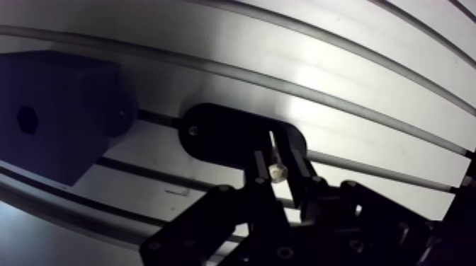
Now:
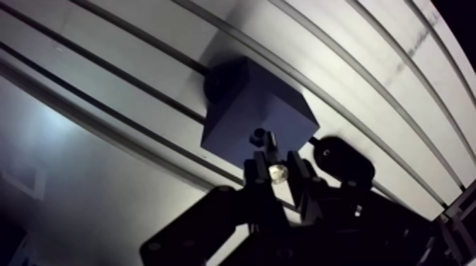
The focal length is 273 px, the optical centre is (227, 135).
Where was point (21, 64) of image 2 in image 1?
out of view
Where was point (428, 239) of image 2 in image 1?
on the gripper
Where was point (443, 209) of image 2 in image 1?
[468, 159]
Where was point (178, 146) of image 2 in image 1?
[43, 183]
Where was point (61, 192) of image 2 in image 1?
out of view
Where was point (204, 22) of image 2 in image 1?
[9, 38]
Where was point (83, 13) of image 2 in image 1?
out of view
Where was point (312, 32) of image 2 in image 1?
out of view
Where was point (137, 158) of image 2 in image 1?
[11, 206]
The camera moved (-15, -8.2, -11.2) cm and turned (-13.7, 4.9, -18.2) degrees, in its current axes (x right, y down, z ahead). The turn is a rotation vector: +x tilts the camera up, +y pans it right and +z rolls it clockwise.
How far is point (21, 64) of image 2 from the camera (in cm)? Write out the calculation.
In image 1: out of view, so can't triangulate
Estimated depth ≈ 26.0 cm
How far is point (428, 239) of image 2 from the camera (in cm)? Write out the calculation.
In image 1: it moves with the camera, so can't triangulate
Estimated depth ≈ 8.7 cm
